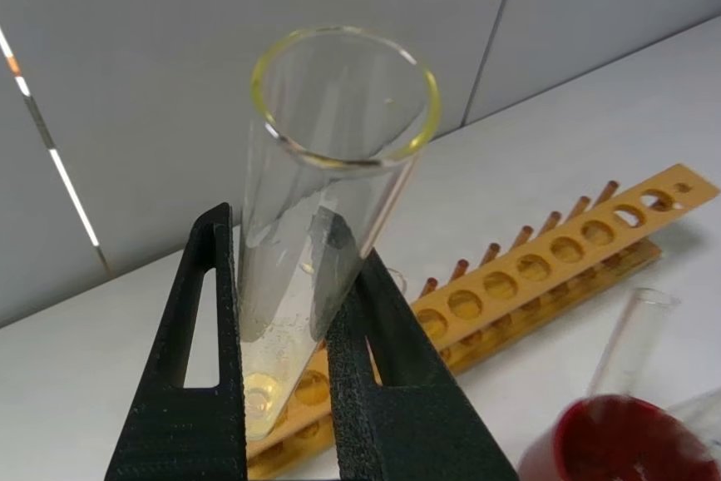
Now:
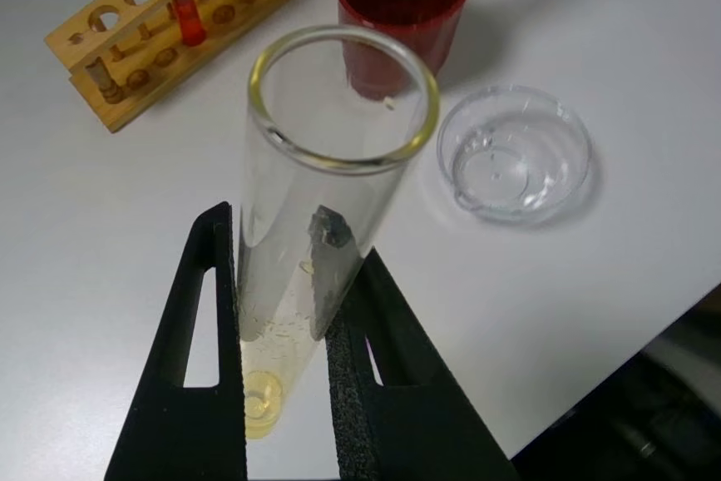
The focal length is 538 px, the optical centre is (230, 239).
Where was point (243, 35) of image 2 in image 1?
hidden
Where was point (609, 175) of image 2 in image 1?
out of view
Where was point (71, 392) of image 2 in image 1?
out of view
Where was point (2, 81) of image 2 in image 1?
[108, 385]
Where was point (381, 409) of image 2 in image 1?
on the gripper
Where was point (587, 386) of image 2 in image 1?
out of view
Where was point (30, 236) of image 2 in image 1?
out of view
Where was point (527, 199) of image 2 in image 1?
out of view
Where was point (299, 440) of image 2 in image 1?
out of view
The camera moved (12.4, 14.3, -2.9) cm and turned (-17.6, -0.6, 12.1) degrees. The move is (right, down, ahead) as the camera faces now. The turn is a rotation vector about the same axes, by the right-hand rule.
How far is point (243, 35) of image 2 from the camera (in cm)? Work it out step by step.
Match in image 1: hidden, so can't triangulate
Estimated depth ≈ 44.2 cm
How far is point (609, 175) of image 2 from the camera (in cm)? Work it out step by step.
Match in image 1: out of view, so can't triangulate
Estimated depth ≈ 34.8 cm
